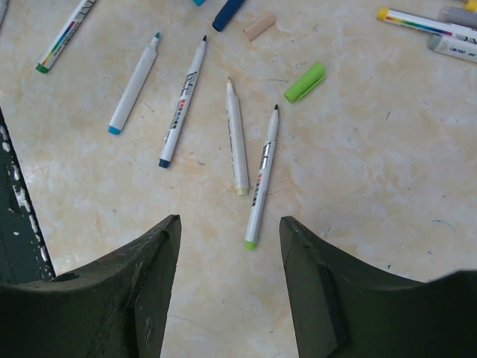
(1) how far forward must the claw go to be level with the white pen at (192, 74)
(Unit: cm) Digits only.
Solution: 17.8
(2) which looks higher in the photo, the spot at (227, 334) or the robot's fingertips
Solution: The robot's fingertips.
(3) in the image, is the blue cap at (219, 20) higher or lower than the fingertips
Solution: Higher.
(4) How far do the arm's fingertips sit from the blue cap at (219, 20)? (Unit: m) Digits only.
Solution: 0.217
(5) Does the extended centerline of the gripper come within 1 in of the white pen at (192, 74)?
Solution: No.
